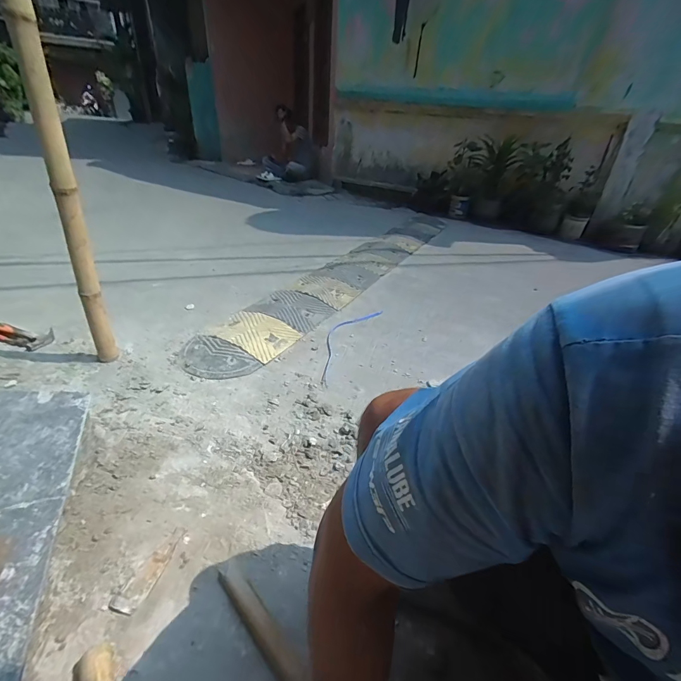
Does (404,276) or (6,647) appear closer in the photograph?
(6,647)

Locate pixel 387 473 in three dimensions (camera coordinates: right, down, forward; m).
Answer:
(0.032, 0.090, 0.240)

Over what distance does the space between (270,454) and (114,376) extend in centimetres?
62.4

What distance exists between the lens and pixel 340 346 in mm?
1363

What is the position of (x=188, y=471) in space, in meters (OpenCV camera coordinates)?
(-0.331, 0.284, 0.769)

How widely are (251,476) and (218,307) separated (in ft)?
3.196

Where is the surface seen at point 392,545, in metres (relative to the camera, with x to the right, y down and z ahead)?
(0.035, 0.140, 0.241)

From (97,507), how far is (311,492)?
412mm

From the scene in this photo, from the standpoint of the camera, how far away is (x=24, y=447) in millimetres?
633

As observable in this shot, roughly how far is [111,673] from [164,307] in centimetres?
134.5

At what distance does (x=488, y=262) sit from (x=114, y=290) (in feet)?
7.268

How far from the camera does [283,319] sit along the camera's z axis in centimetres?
145.1

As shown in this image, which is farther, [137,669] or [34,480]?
[34,480]

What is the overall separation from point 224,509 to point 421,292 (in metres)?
1.584

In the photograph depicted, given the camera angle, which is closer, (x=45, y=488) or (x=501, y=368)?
(x=501, y=368)

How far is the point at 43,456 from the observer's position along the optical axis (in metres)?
0.620

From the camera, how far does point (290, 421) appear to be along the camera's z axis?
3.298ft

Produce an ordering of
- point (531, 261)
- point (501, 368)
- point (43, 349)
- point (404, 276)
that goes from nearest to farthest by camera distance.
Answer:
1. point (501, 368)
2. point (43, 349)
3. point (404, 276)
4. point (531, 261)

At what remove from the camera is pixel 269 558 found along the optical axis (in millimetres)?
623

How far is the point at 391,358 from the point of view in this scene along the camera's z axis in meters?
1.304

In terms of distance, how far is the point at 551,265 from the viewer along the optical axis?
2.422 meters

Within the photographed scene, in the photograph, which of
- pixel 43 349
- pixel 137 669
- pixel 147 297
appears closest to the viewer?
pixel 137 669

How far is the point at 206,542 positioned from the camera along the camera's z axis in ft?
2.067
